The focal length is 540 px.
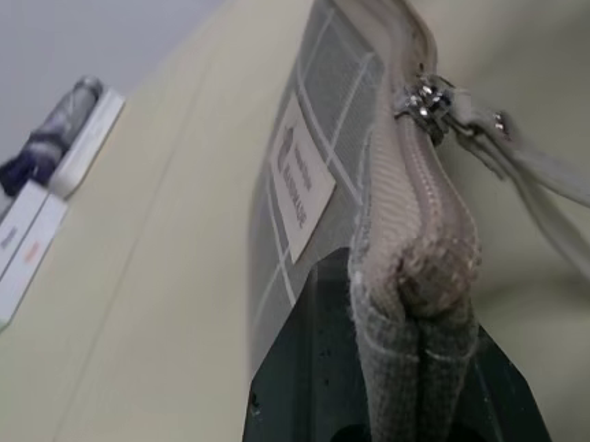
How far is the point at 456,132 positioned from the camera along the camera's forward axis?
0.092 metres

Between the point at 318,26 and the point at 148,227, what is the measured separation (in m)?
0.264

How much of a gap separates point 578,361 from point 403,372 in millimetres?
74

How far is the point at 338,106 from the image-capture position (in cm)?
13.2

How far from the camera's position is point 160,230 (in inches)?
14.22

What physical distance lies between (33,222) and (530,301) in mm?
566

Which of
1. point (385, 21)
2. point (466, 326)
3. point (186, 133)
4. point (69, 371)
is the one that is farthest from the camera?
point (186, 133)

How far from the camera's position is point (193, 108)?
1.597 feet

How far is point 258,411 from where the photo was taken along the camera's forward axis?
0.208 feet

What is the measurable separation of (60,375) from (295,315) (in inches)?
12.48

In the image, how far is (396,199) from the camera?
0.214 ft

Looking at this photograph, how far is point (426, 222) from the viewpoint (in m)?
0.059

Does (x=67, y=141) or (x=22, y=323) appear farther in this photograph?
(x=67, y=141)

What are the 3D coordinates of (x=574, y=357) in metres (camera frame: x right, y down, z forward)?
(0.060, 0.029, 0.113)

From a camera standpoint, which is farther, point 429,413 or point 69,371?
point 69,371

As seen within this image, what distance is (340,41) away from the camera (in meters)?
0.135

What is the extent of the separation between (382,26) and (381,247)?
0.074 meters

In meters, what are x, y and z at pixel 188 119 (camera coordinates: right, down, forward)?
(-0.093, -0.088, 0.476)

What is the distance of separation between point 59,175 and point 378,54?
61.2 centimetres

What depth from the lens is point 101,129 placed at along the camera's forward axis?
722 mm

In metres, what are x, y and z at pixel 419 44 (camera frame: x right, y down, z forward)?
(0.025, -0.035, 0.106)

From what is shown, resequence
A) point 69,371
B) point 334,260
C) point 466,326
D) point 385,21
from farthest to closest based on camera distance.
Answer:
point 69,371 > point 385,21 > point 334,260 > point 466,326

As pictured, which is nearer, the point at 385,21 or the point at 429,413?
the point at 429,413
